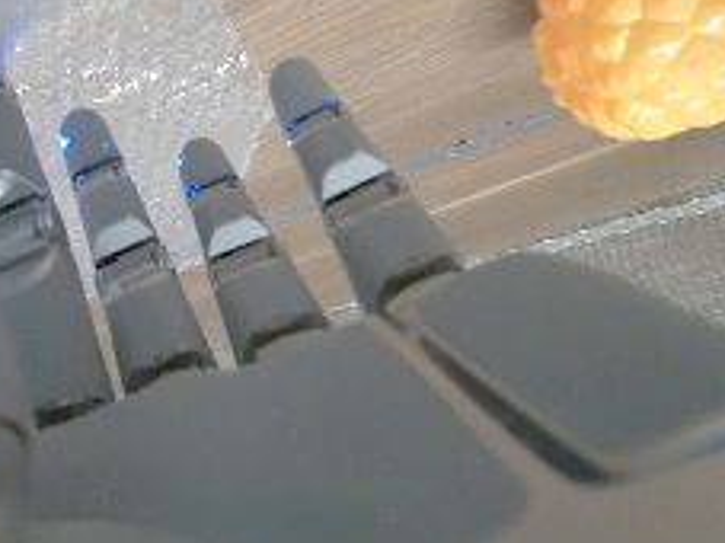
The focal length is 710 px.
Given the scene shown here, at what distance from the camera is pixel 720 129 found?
623mm

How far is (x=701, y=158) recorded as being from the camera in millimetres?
672

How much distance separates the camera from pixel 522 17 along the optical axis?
1.279ft

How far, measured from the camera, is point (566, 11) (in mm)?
331

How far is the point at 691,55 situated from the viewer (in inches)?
12.45

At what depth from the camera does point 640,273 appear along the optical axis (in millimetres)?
766

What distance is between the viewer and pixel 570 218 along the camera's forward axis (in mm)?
718

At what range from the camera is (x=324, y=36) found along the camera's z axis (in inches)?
13.44
